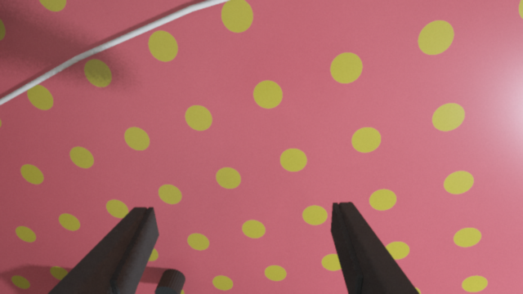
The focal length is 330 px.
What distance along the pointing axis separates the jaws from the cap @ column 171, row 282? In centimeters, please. ~8.1 centimeters.
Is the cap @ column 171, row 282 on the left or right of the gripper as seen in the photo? Left.
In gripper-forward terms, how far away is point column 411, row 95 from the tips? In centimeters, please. ~7.1 centimeters.
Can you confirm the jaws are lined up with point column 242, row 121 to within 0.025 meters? Yes.
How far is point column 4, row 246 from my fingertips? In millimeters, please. ~261 millimeters.
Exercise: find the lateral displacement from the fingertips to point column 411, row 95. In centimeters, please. 8.9 centimeters to the right.
